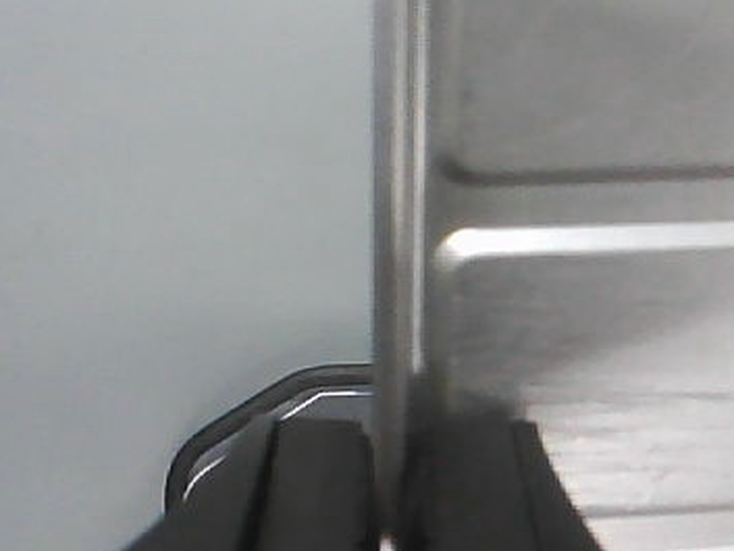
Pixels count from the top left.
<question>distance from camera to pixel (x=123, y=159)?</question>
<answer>0.926 metres from the camera.</answer>
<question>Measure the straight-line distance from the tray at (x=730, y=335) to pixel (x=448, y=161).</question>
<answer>0.045 metres or so.</answer>
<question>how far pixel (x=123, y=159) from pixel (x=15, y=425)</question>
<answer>~0.265 metres</answer>
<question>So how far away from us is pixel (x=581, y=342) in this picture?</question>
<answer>0.128 metres.</answer>
